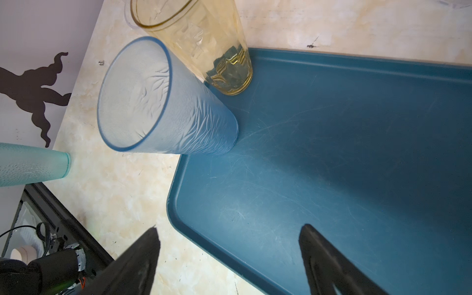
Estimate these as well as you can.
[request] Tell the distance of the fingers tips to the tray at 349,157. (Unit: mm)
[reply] roughly 166 millimeters
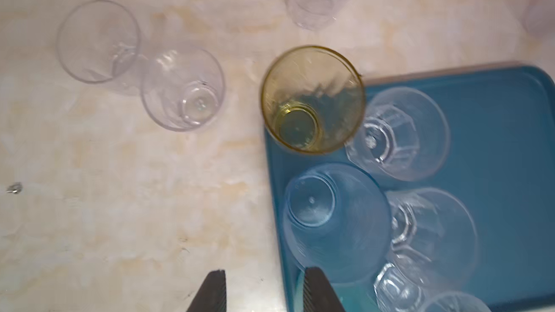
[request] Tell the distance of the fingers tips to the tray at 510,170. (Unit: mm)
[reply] roughly 402 millimeters
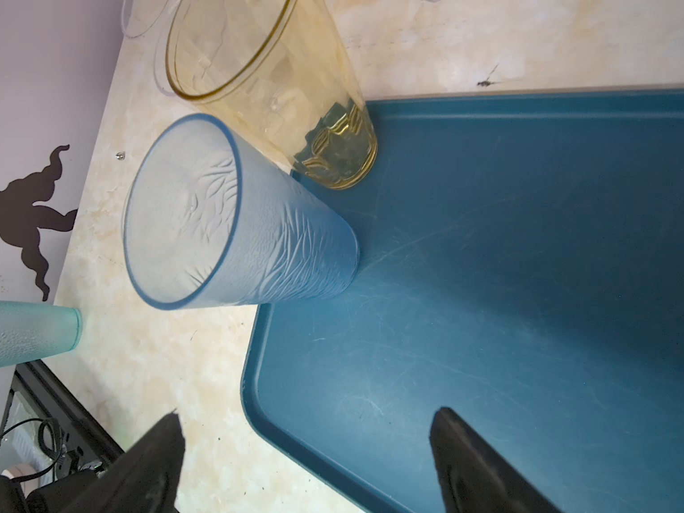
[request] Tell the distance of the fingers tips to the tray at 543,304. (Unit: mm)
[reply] roughly 166 millimeters
